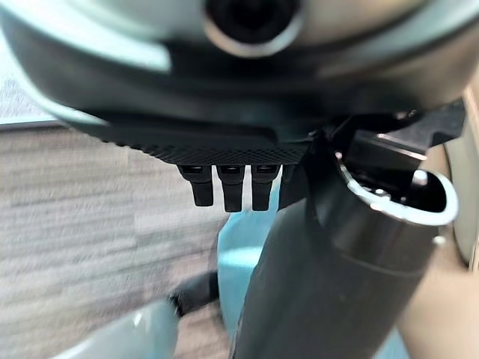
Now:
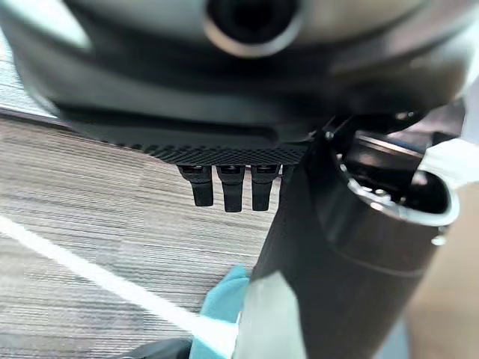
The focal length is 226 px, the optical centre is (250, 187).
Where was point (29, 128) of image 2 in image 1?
[7, 138]
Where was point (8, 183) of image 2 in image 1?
[13, 193]
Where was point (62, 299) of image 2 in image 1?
[103, 271]
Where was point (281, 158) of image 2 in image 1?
on the gripper
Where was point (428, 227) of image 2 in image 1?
on the gripper
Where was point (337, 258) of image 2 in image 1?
on the gripper
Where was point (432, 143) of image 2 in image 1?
on the gripper
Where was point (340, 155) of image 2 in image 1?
on the gripper
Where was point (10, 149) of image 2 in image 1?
[0, 162]
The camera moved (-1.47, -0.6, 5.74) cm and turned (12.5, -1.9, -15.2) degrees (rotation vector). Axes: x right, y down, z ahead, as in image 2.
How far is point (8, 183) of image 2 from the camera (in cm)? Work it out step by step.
Same point in image 1: (13, 193)
Lens distortion: small
With the camera's turn undone = (13, 193) rotated by (-12.5, 1.9, 15.2) degrees = (28, 181)
Disparity in x = 28 - 8 = 20 px
Pixels from centre = 28 - 250 = -222 px
Depth = (focal length * move right - pixels from centre * move ahead) / disparity = (226 * (-1.47) - (-222) * 5.74) / 20 = (-332.22 - (-1274.28)) / 20 = 942.06 / 20 = 47.1 cm
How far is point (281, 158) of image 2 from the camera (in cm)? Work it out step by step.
Same point in image 1: it moves with the camera, so can't triangulate
Estimated depth: about 8.8 cm
